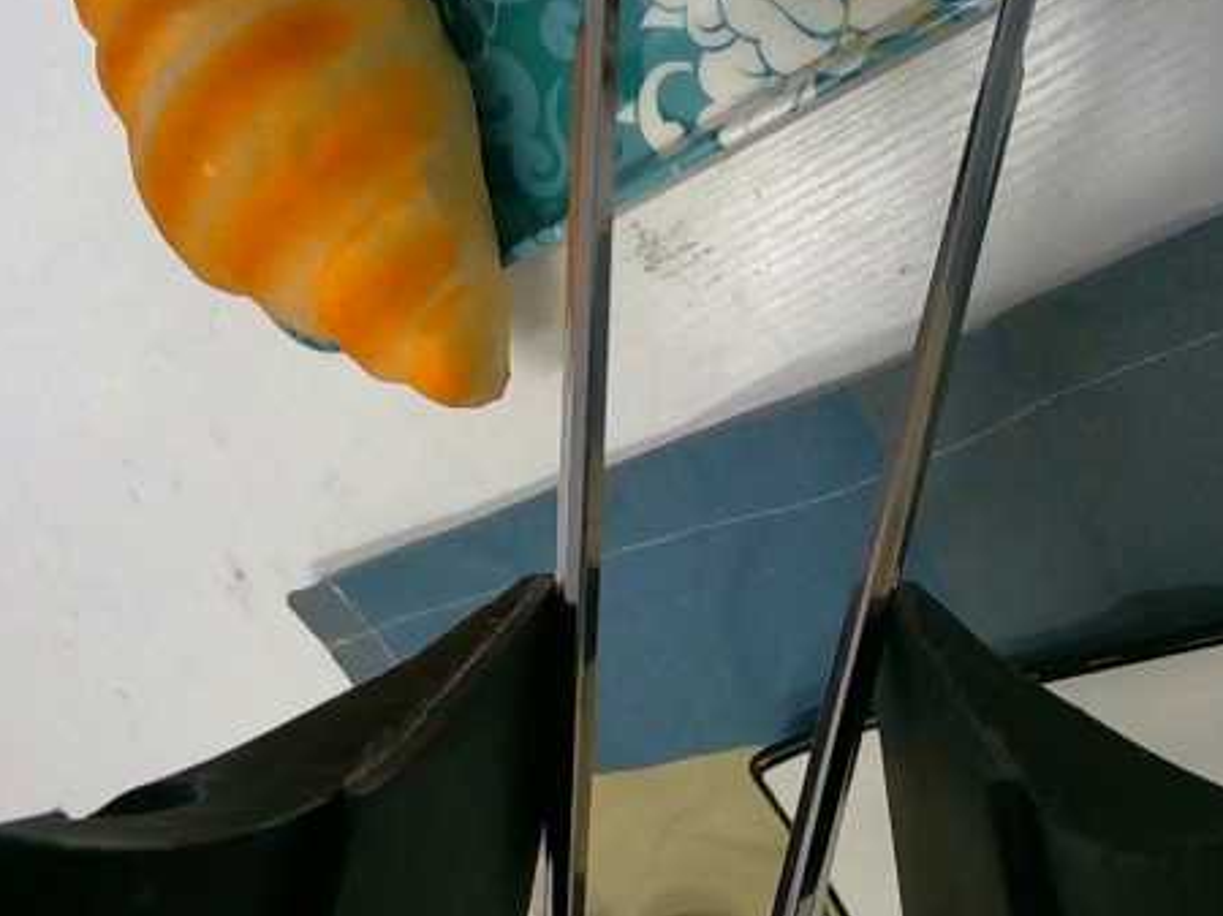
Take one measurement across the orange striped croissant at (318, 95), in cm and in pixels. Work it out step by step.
Real size ≈ 6.9 cm
Opposite edges: (135, 162), (449, 49)
Size in the image = √((449 − 135)² + (162 − 49)²) = 334 px
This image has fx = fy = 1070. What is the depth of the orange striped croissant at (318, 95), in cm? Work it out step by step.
Distance = focal length × real size ÷ size in the image = 1070 × 6.9 ÷ 334 = 22.1 cm
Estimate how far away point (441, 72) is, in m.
0.223
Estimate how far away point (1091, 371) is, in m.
0.214
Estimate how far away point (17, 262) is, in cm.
32.6
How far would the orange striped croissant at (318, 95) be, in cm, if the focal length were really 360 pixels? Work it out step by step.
Distance = focal length × real size ÷ size in the image = 360 × 6.9 ÷ 334 = 7.4 cm
